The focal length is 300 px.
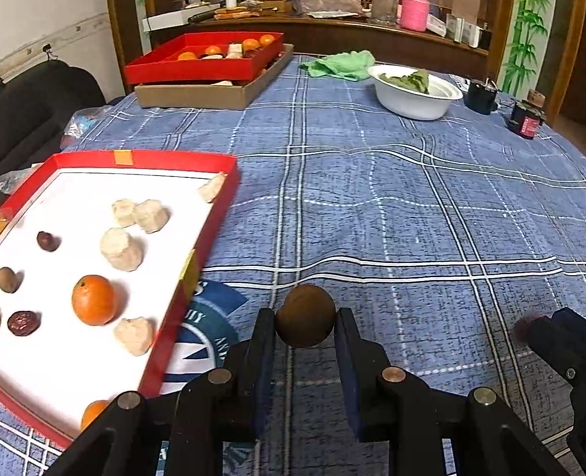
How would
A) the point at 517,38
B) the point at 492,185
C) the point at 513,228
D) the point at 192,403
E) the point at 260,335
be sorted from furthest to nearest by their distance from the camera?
the point at 517,38 > the point at 492,185 > the point at 513,228 > the point at 260,335 > the point at 192,403

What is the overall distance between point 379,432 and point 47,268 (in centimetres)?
27.6

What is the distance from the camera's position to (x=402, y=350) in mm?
169

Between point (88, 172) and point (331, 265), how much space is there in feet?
1.00

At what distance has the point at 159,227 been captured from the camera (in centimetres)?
23.3

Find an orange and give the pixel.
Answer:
(94, 299)

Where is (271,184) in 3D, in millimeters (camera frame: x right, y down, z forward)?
(-21, -50, 279)

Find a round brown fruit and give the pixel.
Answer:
[305, 321]

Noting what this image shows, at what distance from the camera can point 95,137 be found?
1.196 feet

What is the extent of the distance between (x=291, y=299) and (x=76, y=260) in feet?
0.67

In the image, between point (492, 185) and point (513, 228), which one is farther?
point (492, 185)

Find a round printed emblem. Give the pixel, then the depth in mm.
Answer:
[203, 335], 178 mm

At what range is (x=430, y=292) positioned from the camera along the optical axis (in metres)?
0.20

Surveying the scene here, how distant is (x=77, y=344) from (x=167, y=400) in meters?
0.14

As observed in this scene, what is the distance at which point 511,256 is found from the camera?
21.9 centimetres

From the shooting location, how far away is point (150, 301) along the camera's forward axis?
0.19 metres

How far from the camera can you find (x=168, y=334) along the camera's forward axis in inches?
6.40

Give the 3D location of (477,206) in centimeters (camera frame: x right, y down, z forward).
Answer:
(18.9, -3.2, 26.6)

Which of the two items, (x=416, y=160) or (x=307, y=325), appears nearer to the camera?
(x=307, y=325)

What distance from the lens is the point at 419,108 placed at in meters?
0.37

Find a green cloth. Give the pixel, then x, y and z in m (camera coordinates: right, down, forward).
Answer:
(338,63), at (0.089, -0.345, 0.518)

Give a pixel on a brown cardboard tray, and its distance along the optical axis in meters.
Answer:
(200,94), 0.401 meters
